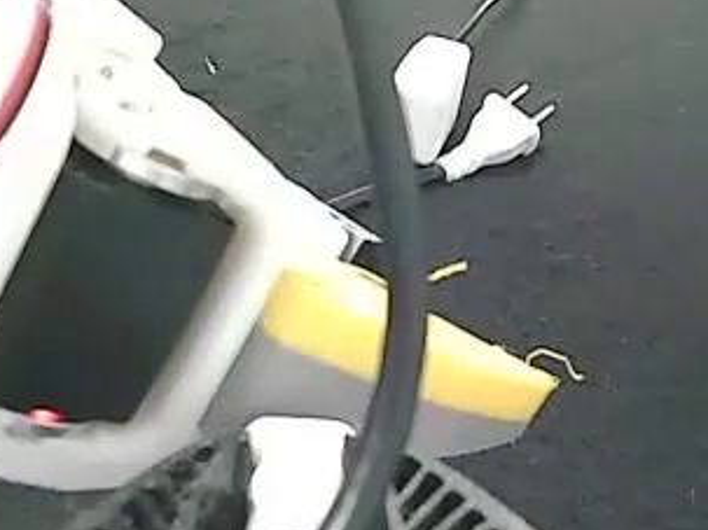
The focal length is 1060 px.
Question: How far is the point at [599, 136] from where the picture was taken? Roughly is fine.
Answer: 395 millimeters

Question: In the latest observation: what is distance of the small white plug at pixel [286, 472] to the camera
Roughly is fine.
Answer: 118 millimeters

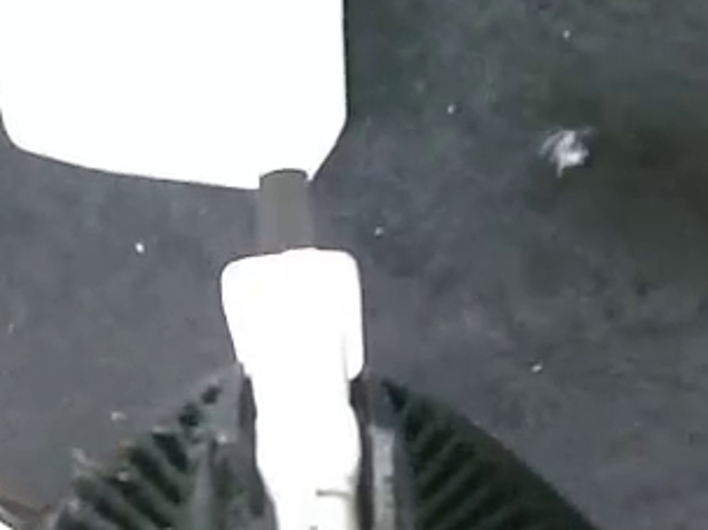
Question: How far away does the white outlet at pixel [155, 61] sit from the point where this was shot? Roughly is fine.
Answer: 149 millimeters

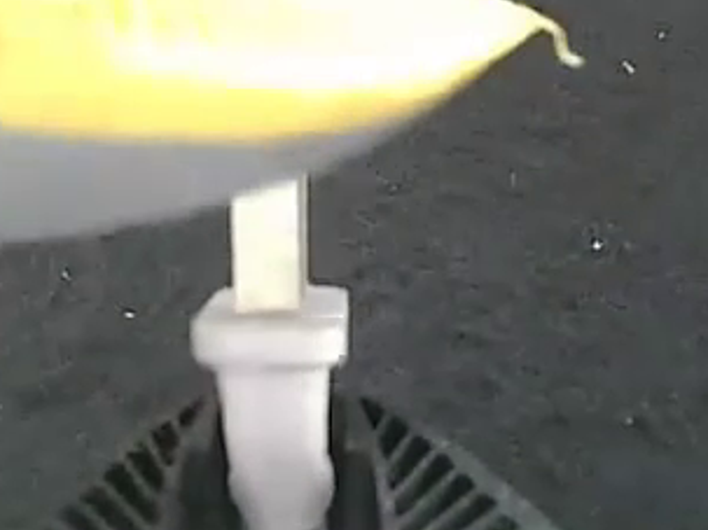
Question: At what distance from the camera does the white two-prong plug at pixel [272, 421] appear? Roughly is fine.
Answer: 116 millimeters

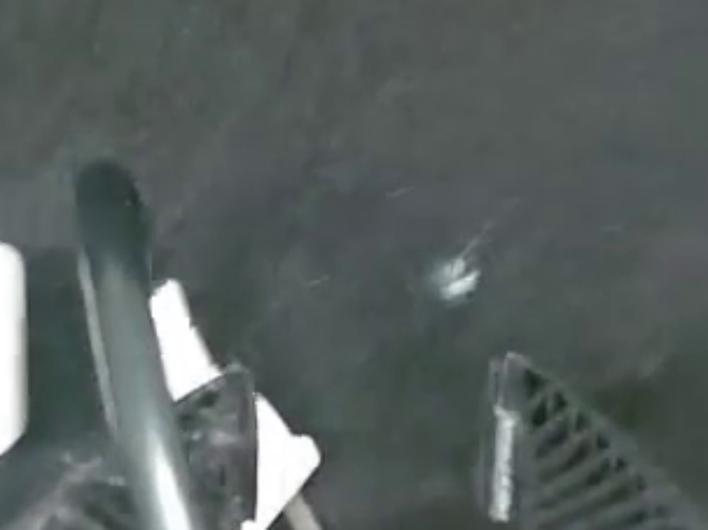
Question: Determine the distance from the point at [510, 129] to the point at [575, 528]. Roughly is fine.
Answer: 87 millimeters

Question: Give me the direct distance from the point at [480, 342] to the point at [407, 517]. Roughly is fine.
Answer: 31 millimeters

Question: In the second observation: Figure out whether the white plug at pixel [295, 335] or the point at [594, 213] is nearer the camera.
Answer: the white plug at pixel [295, 335]

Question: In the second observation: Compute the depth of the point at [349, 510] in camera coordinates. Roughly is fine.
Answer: 127 millimeters

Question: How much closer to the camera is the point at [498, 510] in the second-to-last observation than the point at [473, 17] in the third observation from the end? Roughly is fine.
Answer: 47 millimeters

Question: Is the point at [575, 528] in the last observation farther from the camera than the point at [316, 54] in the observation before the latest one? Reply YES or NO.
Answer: YES

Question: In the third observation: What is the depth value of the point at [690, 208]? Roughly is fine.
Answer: 251 millimeters

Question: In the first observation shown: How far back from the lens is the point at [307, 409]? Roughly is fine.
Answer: 134 millimeters

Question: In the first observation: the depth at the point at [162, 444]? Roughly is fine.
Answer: 133 millimeters

